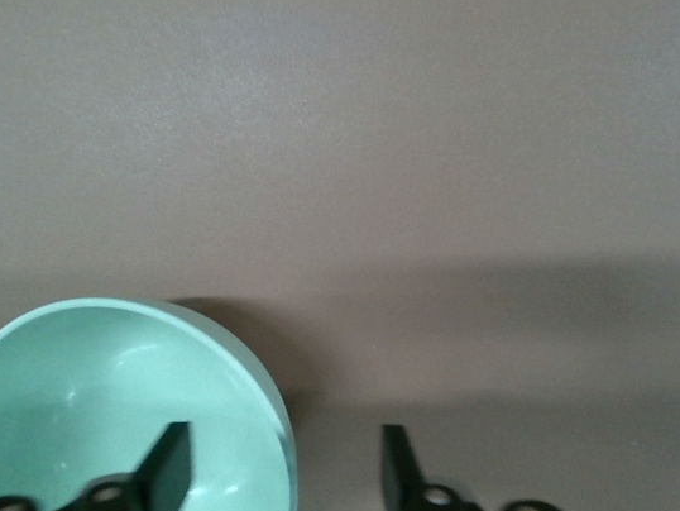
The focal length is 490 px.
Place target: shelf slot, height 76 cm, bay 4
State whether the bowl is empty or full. The bowl looks empty in the part that can be seen.
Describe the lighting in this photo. The lighting is dim and uneven, with soft shadows across the surface.
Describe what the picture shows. A mint-green bowl sits on a plain greyish-brown surface, partly cut off at the lower left, with two dark gripper fingers at the bottom edge.
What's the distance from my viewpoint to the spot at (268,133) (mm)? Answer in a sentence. The depth is 204 millimetres.
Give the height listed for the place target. 76 cm
